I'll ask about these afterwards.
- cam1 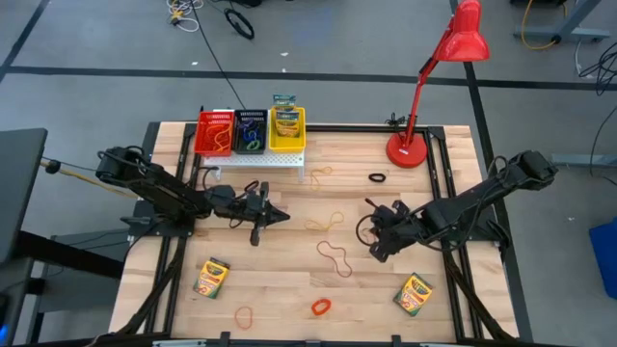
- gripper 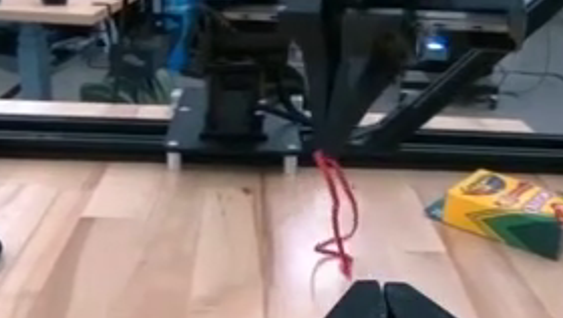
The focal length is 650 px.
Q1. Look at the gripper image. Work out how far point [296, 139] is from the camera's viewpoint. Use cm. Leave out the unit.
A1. 63.0

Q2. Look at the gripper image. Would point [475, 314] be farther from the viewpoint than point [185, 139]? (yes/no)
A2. no

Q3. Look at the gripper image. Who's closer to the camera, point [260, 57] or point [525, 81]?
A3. point [260, 57]

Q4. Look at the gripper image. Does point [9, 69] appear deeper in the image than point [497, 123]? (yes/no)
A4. yes

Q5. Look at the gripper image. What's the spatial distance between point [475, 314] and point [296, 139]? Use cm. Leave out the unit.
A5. 27.8

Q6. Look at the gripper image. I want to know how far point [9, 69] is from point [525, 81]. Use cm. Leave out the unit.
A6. 282.1

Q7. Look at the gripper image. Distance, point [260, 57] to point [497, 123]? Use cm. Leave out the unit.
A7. 32.1

